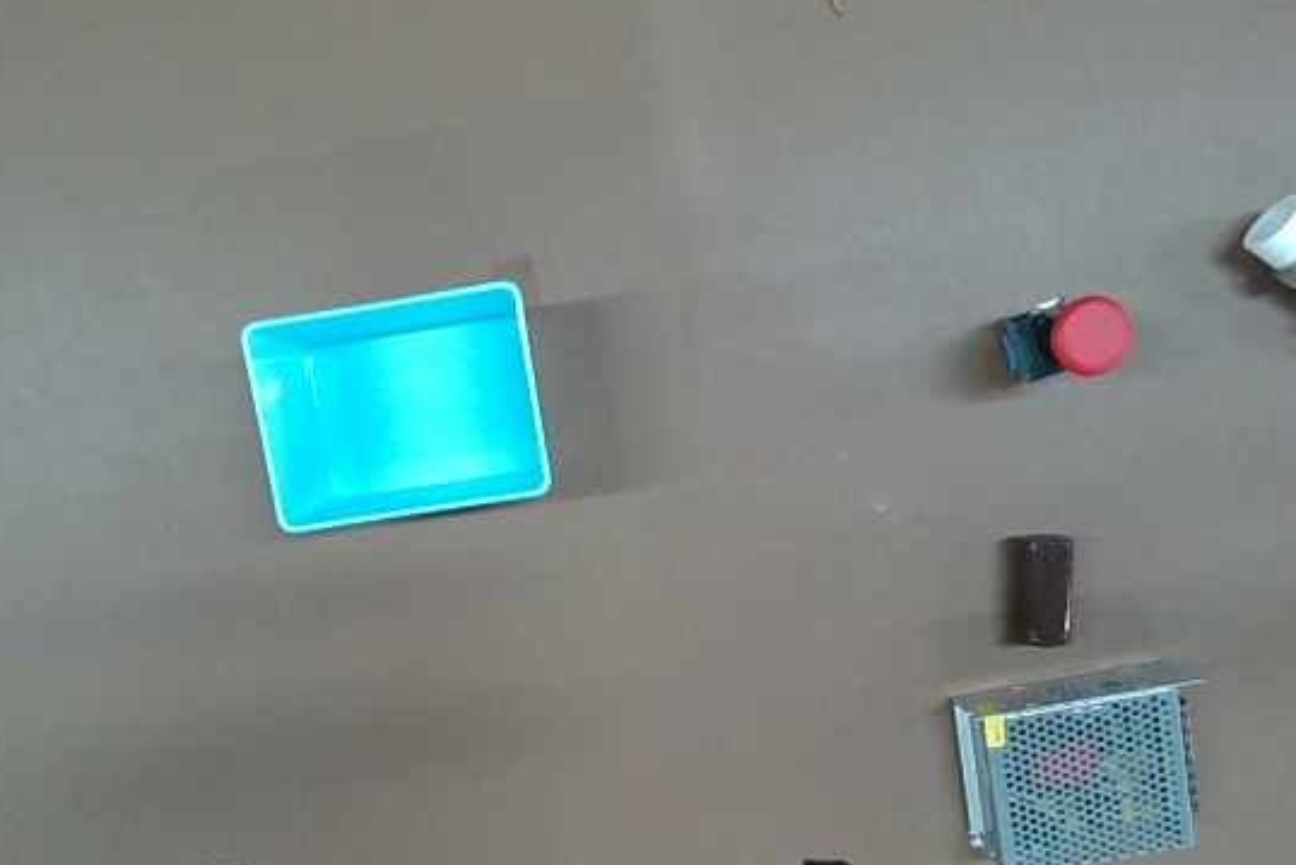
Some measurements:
Determine whether the red button is narrower than 58 millimeters. Return a boolean. true
